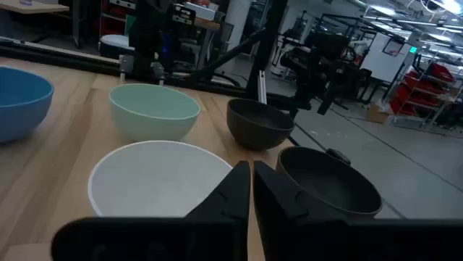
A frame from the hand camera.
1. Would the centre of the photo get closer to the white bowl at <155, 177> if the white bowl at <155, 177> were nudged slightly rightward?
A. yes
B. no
A.
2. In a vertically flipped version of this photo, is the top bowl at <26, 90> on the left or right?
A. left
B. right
A.
